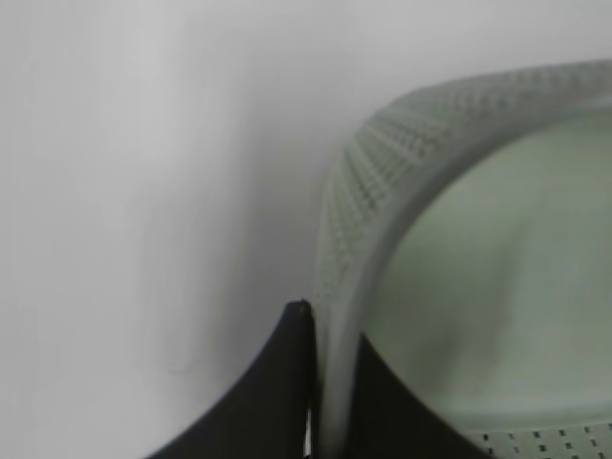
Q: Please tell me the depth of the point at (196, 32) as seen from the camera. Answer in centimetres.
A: 21.4 centimetres
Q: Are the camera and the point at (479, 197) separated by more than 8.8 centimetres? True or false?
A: True
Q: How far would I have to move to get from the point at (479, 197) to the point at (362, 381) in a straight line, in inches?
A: 5.1 inches
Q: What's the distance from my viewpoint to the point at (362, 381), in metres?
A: 0.082 metres
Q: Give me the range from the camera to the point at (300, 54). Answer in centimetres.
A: 22.0 centimetres
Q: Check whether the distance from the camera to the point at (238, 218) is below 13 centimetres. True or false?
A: False
